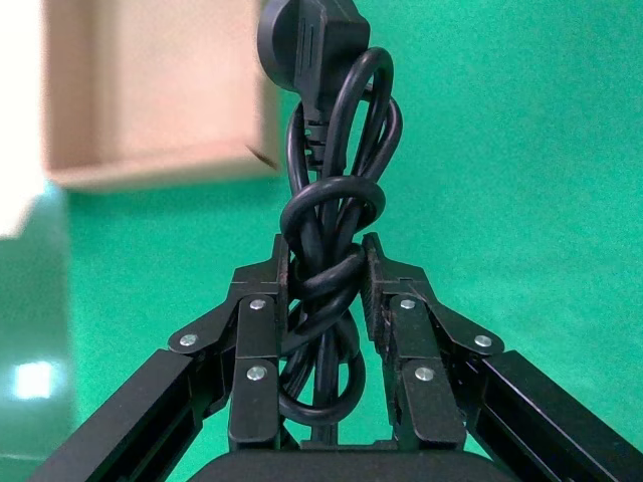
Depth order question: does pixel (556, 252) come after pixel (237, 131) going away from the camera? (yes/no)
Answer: no
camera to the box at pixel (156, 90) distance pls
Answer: 36.0 centimeters
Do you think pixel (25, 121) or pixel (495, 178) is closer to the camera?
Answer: pixel (495, 178)
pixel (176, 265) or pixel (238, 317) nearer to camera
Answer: pixel (238, 317)
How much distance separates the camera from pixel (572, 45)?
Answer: 28.0 centimeters
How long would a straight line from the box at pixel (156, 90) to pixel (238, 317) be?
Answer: 31.0 centimeters
